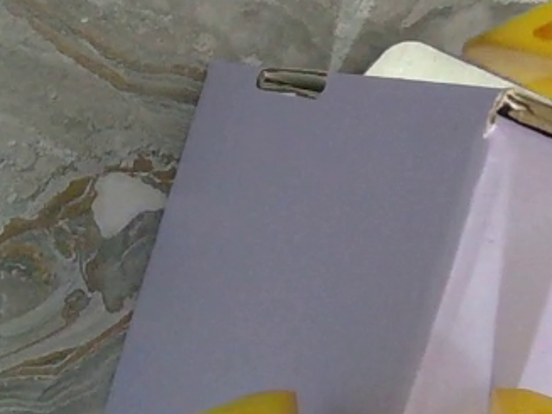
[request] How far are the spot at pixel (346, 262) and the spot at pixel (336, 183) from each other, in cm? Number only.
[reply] 1.6
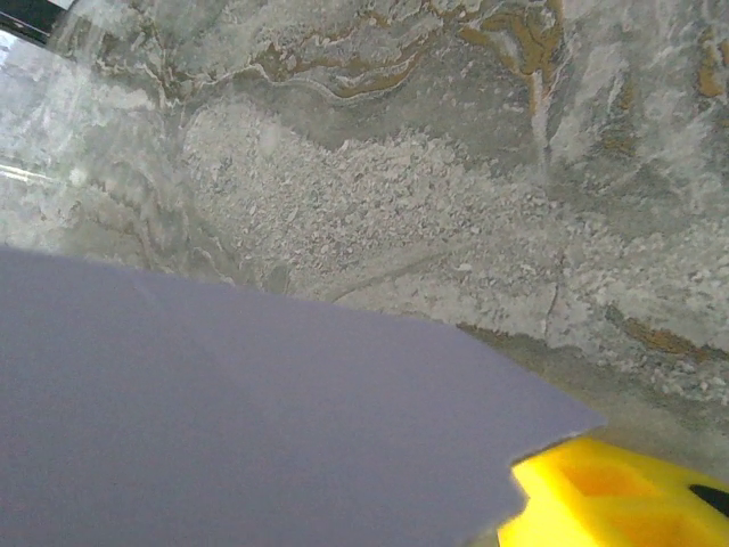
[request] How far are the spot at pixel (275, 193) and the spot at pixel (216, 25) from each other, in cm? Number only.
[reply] 10.1
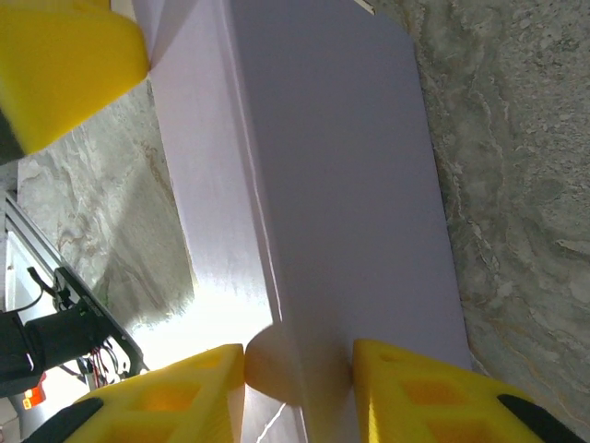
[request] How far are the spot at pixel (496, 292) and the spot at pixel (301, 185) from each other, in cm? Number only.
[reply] 14.1
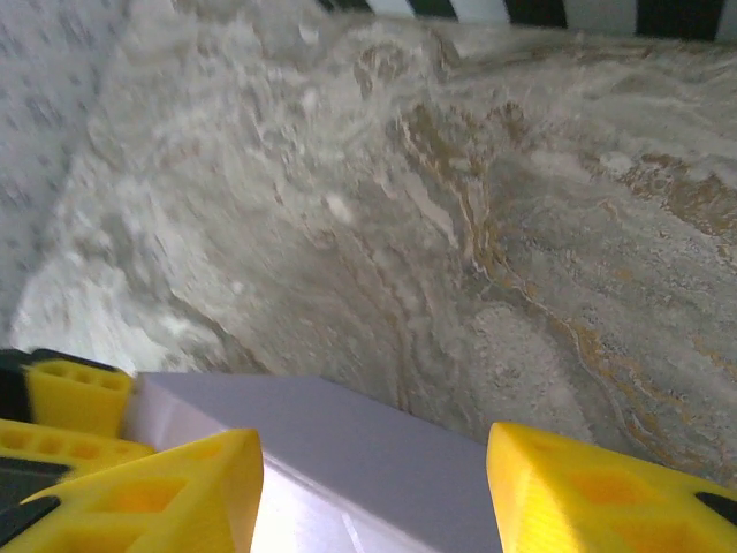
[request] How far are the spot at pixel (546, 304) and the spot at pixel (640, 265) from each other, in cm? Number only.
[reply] 5.2
